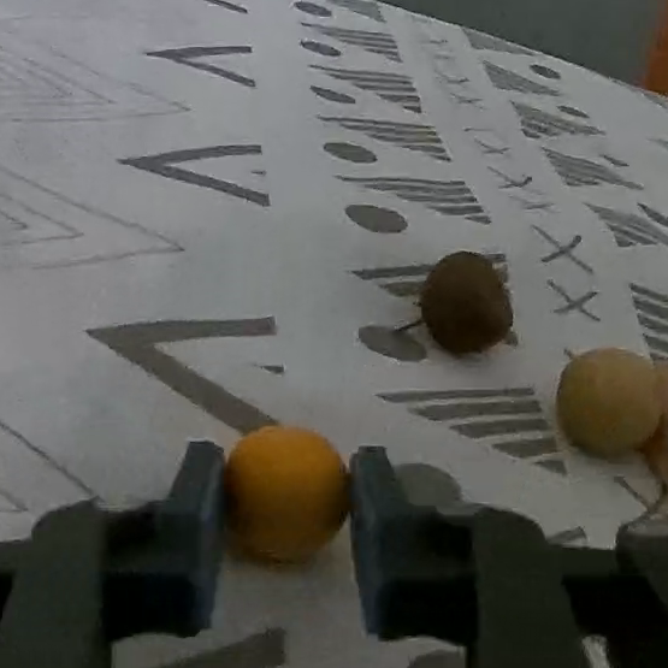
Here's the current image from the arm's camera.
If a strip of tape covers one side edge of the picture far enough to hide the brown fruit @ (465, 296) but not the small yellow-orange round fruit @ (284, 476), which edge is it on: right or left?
right

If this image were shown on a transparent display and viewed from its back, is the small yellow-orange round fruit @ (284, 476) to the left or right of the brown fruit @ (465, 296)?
right

